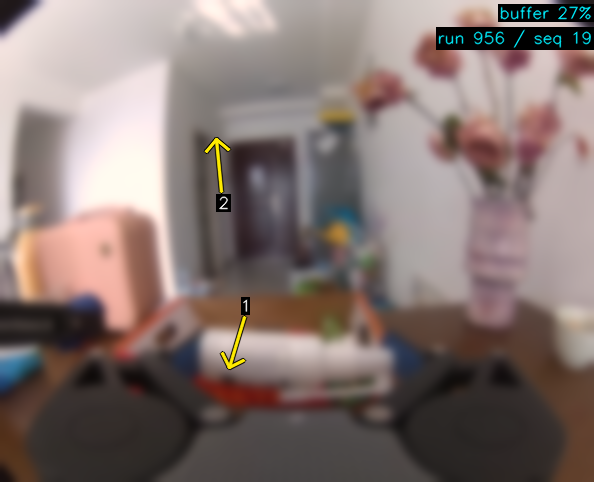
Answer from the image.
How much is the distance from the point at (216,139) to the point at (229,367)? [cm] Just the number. 458
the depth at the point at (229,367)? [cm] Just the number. 11
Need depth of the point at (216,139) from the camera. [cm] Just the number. 396
